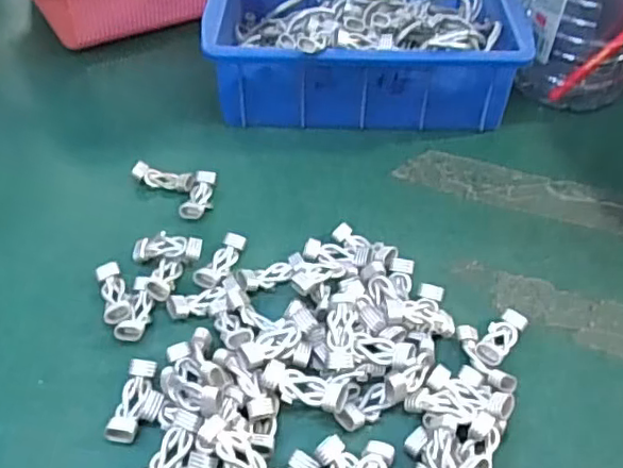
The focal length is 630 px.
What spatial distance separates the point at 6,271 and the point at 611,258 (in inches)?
15.23

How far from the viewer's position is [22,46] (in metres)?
0.594

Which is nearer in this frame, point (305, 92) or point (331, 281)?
point (331, 281)

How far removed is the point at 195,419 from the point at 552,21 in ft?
1.288

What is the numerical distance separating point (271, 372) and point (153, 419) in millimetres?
64

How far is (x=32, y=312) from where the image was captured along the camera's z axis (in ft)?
1.242

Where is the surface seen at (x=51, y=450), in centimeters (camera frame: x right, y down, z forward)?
(-13.1, 10.9, 32.0)

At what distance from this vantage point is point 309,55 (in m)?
0.446

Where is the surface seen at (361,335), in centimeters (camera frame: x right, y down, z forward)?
(2.8, 5.6, 34.7)

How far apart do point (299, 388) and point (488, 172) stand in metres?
0.232

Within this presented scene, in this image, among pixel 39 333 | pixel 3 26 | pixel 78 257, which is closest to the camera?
pixel 39 333

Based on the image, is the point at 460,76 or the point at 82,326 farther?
the point at 460,76

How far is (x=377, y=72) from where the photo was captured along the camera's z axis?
1.537ft

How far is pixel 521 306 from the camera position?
38.3cm

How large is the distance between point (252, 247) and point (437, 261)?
0.120 meters

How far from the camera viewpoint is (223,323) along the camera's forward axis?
0.366 meters

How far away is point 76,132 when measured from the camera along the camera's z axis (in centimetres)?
50.8

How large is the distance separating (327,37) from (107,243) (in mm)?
211

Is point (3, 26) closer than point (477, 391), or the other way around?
point (477, 391)

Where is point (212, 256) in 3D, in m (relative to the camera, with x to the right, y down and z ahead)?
(-0.064, 0.015, 0.409)

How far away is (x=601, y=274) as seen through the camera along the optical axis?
1.317 feet

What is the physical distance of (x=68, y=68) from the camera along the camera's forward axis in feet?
1.867

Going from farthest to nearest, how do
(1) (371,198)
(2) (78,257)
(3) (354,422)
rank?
(1) (371,198)
(2) (78,257)
(3) (354,422)
